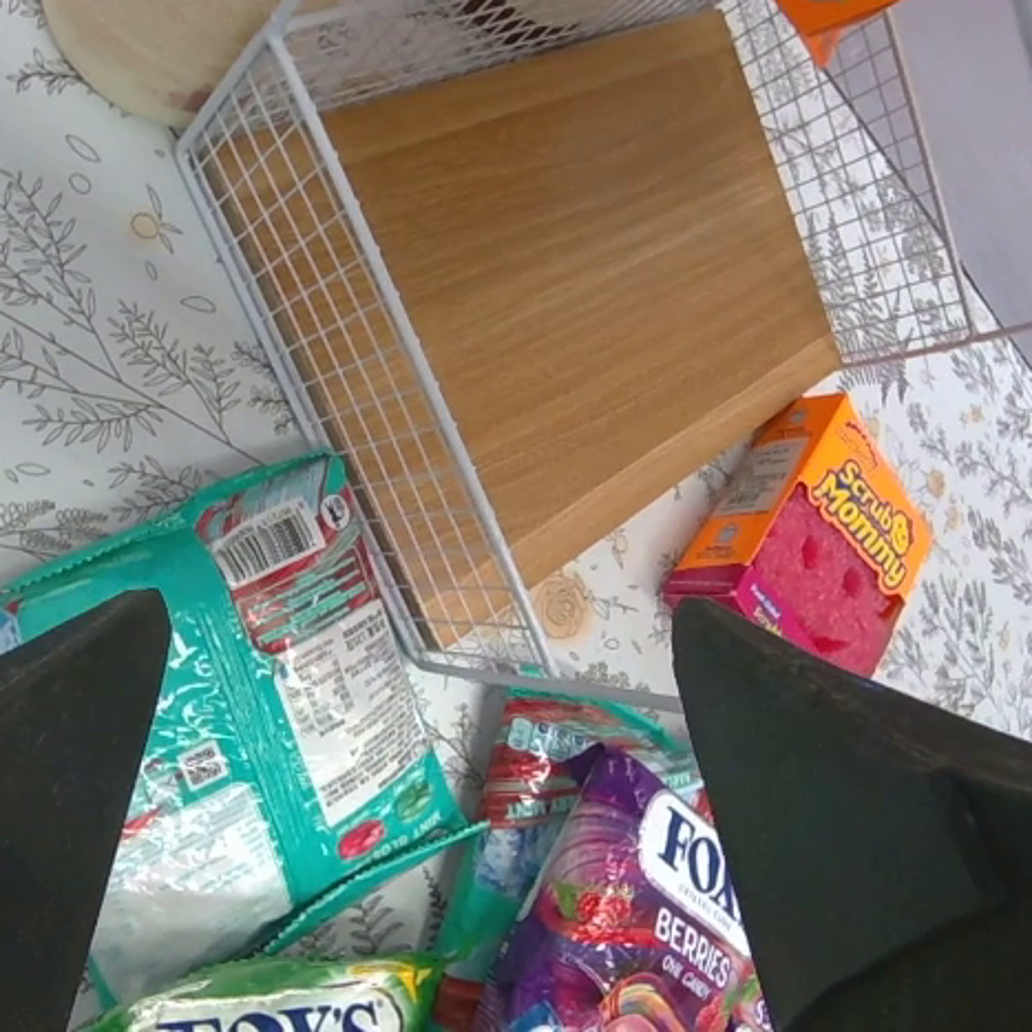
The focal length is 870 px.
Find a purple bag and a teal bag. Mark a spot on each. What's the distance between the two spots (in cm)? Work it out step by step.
Purple bag: at (630, 942), depth ≈ 29.3 cm
Teal bag: at (292, 772), depth ≈ 26.9 cm
Offset across the image ≈ 12.9 cm
Depth offset = 29.3 - 26.9 = 2.4 cm
Straight-line distance = √(offset across the image² + depth offset²) = √(12.9² + 2.4²) = 13.1 cm
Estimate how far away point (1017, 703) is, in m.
0.57
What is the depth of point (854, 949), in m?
0.09
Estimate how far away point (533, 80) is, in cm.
35.4
